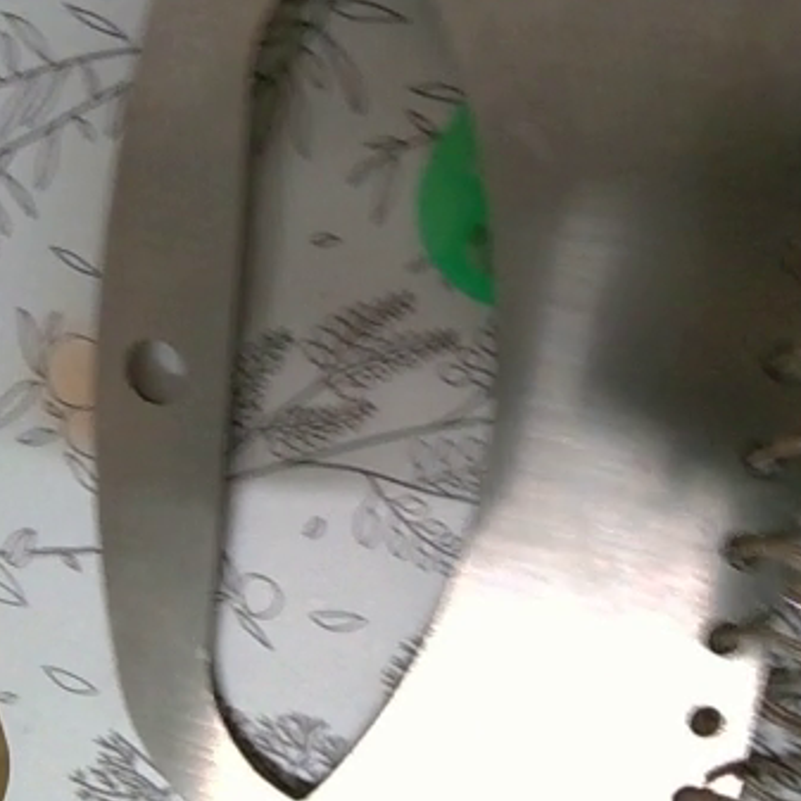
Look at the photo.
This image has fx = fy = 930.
To center the gripper's aim on the green tag, which vertical direction in the camera picture? Answer: up
how far forward must the claw go to be level with the green tag
Roughly is fine. Answer: around 0.03 metres
